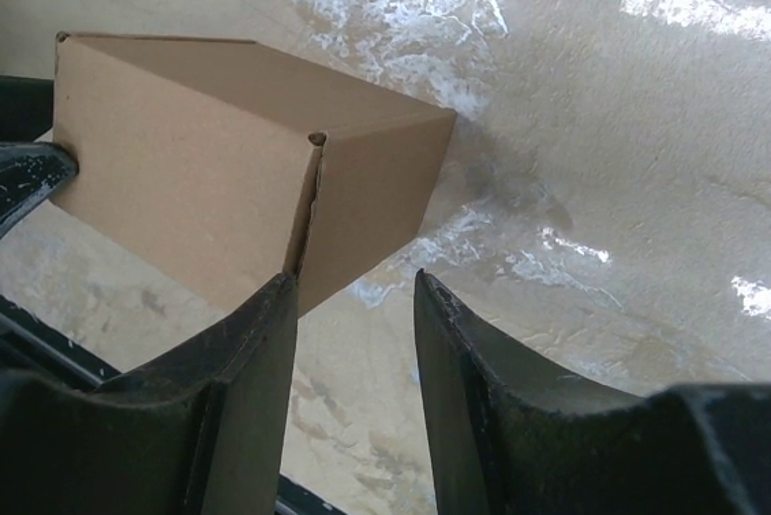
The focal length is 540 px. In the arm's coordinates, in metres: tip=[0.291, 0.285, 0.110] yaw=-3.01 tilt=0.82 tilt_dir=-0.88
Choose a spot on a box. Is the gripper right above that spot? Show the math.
Box: pixel (242, 163)
Where the gripper would land: (465, 221)
Error right in the picture ≈ -0.029 m
Error up in the picture ≈ 0.033 m
Picture right, in the arm's axes = (cos(yaw), sin(yaw)) = (cos(-3.01), sin(-3.01)) = (-0.991, -0.131)
Picture up, in the arm's axes = (-sin(yaw), cos(yaw)) = (0.131, -0.991)
Move = error right × picture right + error up × picture up = -0.029 × (-0.991, -0.131) + 0.033 × (0.131, -0.991) = (0.033, -0.029) m
Target = tip + move = (0.291, 0.285) + (0.033, -0.029) = (0.324, 0.256) m
Length of the move = √(0.033² + (-0.029)²) = 0.044 m
Lined up (within 0.02 m)? 0.044 ≥ 0.02, so no
